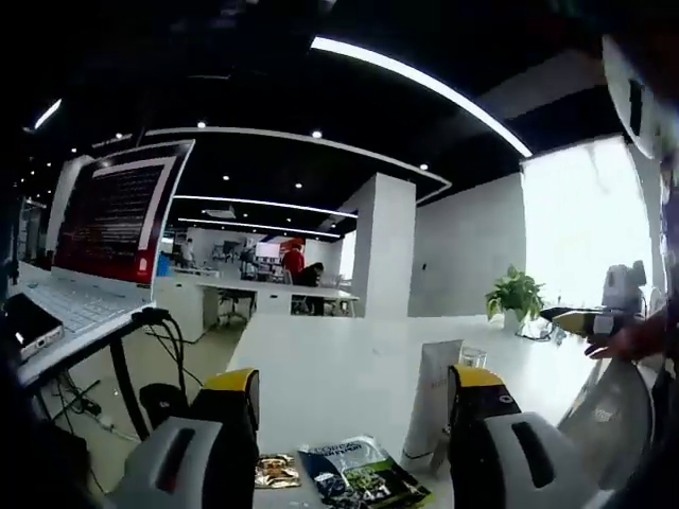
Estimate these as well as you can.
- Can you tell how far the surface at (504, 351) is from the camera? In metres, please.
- Approximately 0.676 metres
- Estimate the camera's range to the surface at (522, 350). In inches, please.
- Approximately 25.8 inches
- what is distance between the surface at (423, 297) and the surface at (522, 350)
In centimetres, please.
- Approximately 309.3 centimetres
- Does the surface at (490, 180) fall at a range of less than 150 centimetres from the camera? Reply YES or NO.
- NO
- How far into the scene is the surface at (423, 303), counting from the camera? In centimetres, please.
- Approximately 366.8 centimetres
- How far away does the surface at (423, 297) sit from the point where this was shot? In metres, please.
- Approximately 3.689 metres
